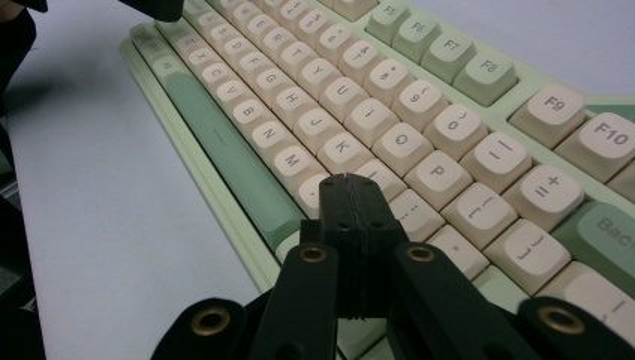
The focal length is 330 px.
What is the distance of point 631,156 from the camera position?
0.339 feet

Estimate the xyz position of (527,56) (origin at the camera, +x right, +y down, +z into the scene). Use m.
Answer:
(0.115, -0.067, 0.176)

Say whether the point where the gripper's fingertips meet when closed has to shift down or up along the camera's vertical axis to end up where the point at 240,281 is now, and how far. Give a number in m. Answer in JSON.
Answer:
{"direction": "down", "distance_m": 0.038}

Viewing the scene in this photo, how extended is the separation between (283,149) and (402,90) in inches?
2.22

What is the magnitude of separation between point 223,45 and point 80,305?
15.0 centimetres

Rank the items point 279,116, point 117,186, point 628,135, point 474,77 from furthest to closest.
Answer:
1. point 117,186
2. point 279,116
3. point 474,77
4. point 628,135

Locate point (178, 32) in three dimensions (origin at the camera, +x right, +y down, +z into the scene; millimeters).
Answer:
(-86, -91, 201)

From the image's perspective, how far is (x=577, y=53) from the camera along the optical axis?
171 mm

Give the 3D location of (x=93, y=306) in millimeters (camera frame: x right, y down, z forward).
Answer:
(-104, 59, 150)

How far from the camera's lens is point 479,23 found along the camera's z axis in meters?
0.196

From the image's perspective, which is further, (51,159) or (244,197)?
(51,159)

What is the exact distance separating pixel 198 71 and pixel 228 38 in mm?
27

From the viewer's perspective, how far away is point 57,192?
0.191m

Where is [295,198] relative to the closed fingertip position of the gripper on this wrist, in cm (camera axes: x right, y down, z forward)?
(-1.7, 0.1, 1.6)

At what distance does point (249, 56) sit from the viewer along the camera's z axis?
0.174 meters

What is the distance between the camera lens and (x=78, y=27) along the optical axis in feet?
0.945

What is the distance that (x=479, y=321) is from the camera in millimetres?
47

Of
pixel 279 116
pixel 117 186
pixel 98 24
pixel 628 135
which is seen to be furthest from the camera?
pixel 98 24

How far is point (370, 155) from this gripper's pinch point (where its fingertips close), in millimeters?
28

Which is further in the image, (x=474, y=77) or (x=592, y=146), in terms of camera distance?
(x=474, y=77)

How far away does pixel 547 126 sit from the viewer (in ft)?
0.374

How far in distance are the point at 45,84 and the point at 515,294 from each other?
0.330m

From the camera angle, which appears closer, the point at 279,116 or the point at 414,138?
the point at 414,138

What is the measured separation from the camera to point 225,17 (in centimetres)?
20.4

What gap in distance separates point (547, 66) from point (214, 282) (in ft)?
0.653

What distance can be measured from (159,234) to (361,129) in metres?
0.113

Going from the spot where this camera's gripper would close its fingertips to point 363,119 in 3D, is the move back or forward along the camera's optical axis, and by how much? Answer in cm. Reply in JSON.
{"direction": "forward", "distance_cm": 2.5}
